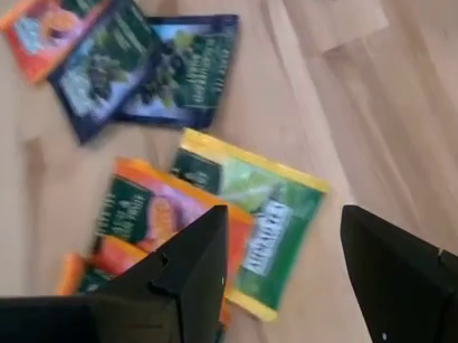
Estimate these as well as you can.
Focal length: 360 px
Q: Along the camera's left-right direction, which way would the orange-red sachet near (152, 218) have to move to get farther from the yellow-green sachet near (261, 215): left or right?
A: Left.
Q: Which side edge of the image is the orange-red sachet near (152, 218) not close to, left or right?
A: Right.
